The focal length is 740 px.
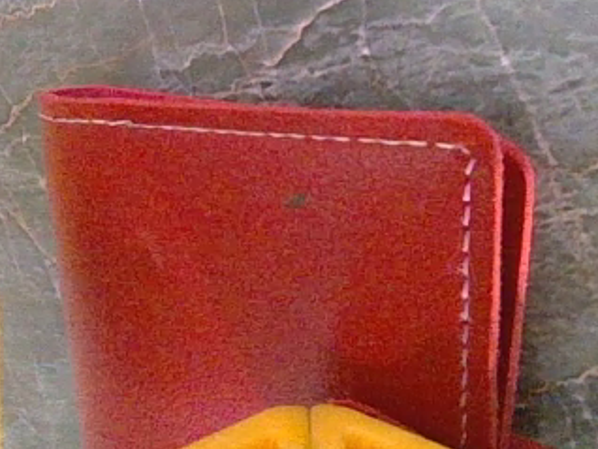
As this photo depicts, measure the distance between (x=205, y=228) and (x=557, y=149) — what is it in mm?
45

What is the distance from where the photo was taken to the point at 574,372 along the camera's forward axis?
0.310ft

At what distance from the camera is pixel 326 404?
9.2 cm

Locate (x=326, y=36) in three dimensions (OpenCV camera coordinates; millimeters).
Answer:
(4, -26, 98)

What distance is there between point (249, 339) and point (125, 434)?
0.030 meters

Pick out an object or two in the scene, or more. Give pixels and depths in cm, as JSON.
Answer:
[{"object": "card holder", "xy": [267, 265], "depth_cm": 9.4}]

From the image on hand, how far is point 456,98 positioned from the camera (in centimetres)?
9.1

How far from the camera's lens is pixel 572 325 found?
0.303ft

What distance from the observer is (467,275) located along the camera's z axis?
0.084 meters

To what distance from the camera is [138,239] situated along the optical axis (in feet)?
0.333

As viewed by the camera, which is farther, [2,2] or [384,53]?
[2,2]

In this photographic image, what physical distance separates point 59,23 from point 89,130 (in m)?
0.037

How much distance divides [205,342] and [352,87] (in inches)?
1.58

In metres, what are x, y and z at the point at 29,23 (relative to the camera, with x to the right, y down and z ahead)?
(-0.048, -0.036, 0.130)

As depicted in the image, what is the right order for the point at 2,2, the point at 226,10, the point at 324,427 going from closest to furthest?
the point at 324,427 < the point at 226,10 < the point at 2,2

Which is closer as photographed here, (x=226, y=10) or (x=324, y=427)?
(x=324, y=427)

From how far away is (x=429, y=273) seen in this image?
8.6cm

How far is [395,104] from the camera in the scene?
0.314 ft
